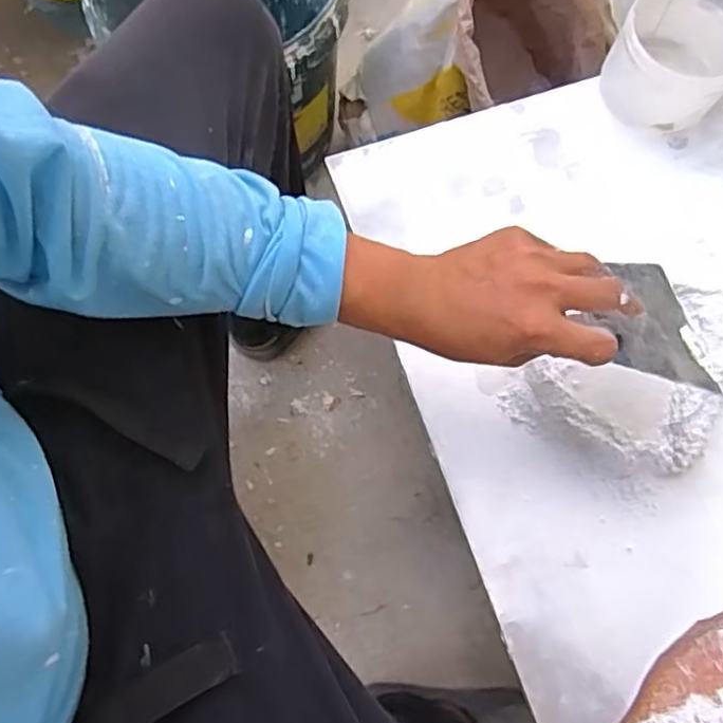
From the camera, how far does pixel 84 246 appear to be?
0.338m

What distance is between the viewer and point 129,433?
39.7cm

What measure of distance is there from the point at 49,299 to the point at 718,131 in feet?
2.134

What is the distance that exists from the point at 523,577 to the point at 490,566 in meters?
0.028

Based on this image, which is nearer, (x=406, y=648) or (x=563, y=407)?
(x=563, y=407)

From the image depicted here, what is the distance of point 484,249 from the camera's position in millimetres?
405

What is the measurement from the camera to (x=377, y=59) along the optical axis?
0.855 m

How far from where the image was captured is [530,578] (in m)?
0.554

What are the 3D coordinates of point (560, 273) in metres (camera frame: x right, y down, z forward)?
(0.115, -0.051, 0.388)

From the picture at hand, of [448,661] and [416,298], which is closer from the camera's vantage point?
[416,298]

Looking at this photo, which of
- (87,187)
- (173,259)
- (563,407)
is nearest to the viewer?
(87,187)

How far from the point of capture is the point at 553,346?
38.2 cm

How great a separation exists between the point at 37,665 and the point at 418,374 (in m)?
0.371

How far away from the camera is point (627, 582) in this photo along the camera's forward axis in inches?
21.85

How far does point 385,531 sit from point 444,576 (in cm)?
9.1

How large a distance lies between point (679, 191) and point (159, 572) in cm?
58.1

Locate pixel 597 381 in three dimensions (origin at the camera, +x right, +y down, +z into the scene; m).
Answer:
(0.197, 0.015, 0.569)

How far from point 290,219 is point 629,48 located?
1.392 ft

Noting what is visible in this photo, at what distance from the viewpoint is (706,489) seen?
0.580 metres

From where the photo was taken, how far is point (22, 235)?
320 mm

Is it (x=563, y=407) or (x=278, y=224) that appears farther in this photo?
(x=563, y=407)

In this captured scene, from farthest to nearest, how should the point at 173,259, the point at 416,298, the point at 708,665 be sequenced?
the point at 416,298, the point at 173,259, the point at 708,665

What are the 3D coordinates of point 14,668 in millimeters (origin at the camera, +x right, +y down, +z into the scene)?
(-151, 133, 291)
